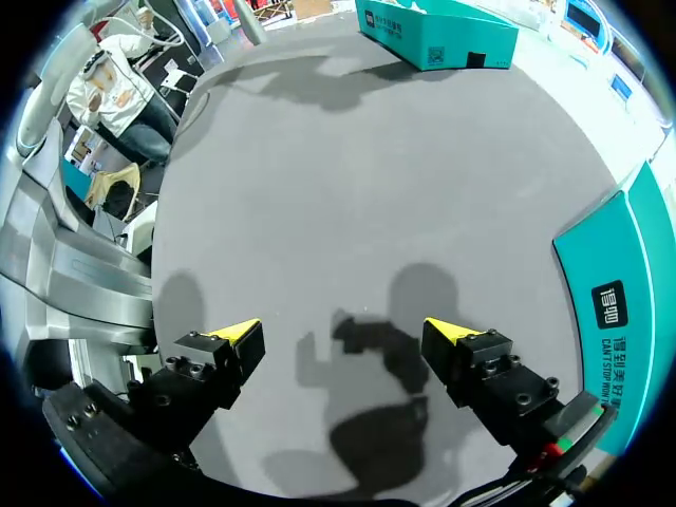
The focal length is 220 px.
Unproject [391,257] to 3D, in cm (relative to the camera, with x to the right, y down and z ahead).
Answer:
(5.2, 1.5, 23.7)

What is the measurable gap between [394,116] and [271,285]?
30.2 cm

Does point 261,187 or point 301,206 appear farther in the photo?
point 261,187

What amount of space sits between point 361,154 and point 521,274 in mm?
258

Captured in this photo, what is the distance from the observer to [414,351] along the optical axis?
0.200 metres

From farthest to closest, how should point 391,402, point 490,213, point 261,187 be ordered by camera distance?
point 261,187 > point 490,213 > point 391,402

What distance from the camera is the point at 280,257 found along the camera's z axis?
0.261 meters

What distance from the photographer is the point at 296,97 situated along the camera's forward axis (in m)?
0.369

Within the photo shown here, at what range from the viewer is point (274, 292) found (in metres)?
0.248

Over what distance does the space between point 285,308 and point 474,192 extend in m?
0.268

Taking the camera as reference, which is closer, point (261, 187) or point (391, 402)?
point (391, 402)

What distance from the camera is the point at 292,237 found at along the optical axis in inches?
10.50

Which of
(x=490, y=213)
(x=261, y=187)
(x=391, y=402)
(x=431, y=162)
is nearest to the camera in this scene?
(x=391, y=402)

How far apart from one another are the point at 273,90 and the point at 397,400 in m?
0.588

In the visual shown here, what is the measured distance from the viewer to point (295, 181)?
0.965 feet

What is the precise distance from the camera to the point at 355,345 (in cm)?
21.3

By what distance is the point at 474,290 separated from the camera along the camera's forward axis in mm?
208

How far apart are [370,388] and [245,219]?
0.262 metres

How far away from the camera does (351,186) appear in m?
0.275

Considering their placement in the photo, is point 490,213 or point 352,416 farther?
point 490,213

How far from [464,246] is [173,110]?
2169 mm

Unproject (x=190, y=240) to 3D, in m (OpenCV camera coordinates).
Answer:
(-0.243, -0.004, 0.300)

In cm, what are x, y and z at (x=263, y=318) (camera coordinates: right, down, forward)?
(-9.2, 8.8, 23.9)
